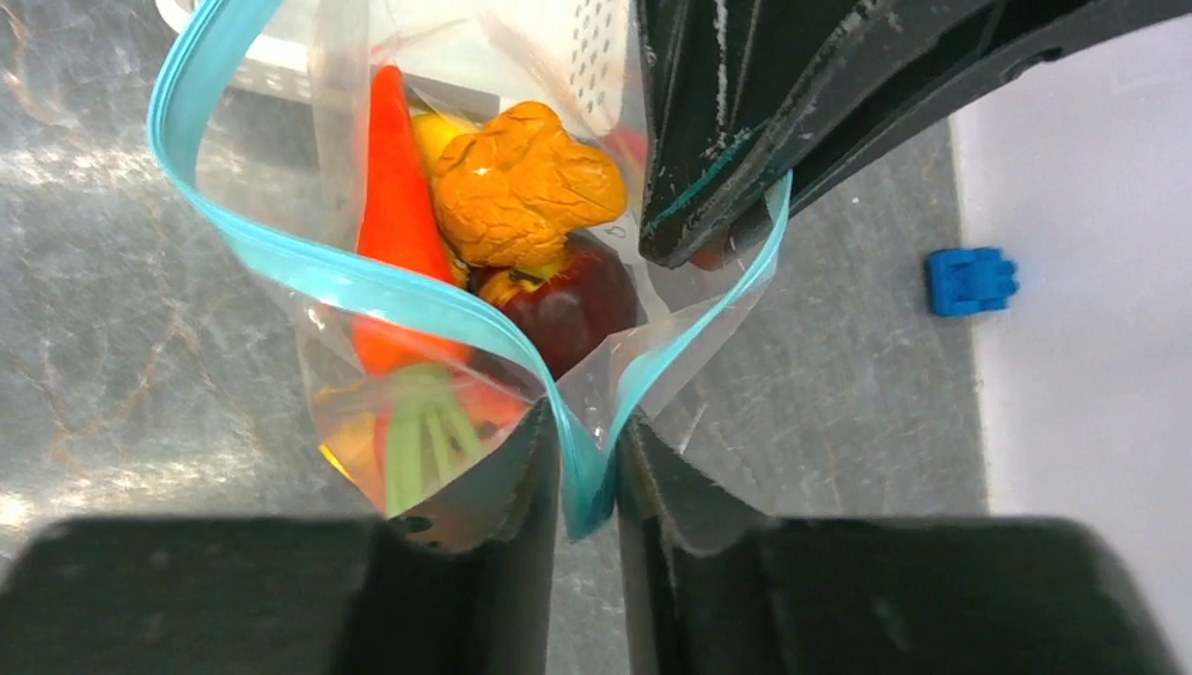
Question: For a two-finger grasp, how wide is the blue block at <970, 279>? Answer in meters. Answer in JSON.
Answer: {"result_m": 0.056}

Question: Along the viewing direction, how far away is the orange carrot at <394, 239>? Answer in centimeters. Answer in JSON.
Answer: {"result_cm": 22.9}

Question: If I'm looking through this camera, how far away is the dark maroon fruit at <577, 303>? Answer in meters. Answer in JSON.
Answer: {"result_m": 0.232}

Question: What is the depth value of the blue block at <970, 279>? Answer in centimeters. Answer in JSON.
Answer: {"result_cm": 51.1}

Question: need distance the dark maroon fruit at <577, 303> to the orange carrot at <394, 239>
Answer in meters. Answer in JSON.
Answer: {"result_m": 0.073}

